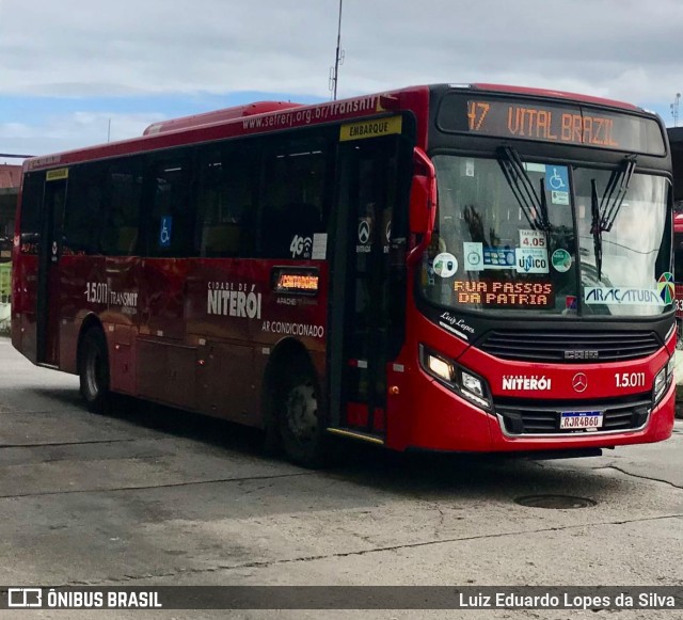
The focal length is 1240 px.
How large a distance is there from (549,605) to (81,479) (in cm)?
495

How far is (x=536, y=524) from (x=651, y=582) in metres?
1.68

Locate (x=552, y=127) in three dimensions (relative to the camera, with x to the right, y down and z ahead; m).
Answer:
(1.66, -1.44, 9.80)

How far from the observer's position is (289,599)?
6.58 m

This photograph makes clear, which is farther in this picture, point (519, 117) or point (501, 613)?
point (519, 117)

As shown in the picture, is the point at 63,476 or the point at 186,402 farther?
the point at 186,402

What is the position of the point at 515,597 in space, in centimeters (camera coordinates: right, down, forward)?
(93, 154, 664)

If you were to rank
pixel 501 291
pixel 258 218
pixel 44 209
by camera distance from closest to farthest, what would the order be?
pixel 501 291 < pixel 258 218 < pixel 44 209

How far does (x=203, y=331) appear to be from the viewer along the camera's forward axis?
40.5 ft

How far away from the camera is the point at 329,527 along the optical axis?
332 inches

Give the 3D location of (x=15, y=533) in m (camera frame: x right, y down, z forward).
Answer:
(-2.14, 1.47, 8.16)

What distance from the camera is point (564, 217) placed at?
31.7ft

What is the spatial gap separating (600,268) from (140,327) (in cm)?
582

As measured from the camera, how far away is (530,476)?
10781mm

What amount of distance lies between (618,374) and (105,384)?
23.2 ft

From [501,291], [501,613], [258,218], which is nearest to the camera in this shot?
[501,613]

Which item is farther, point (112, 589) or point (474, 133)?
point (474, 133)

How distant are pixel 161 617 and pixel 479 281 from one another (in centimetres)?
408

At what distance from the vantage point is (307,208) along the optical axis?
10664 mm

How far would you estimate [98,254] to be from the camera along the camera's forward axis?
48.5 feet

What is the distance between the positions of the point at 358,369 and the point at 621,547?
290cm

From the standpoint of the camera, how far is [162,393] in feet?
43.4

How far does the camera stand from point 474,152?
945 centimetres
